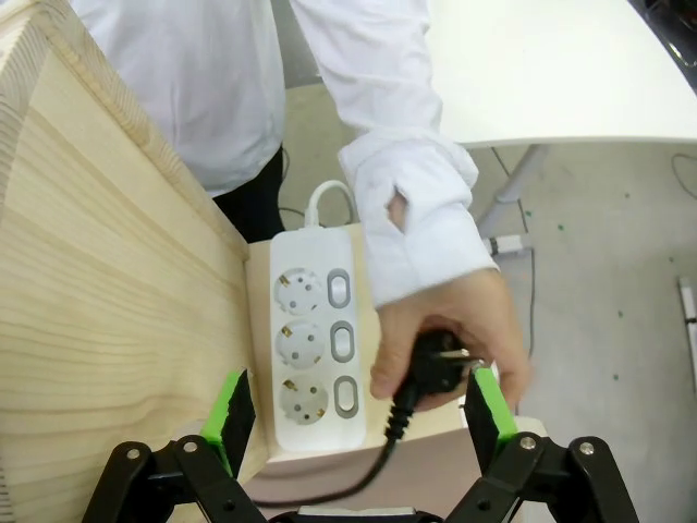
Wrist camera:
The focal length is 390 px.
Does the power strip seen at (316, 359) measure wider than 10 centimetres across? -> no
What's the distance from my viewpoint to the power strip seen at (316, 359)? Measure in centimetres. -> 29
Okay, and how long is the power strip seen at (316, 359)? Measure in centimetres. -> 18
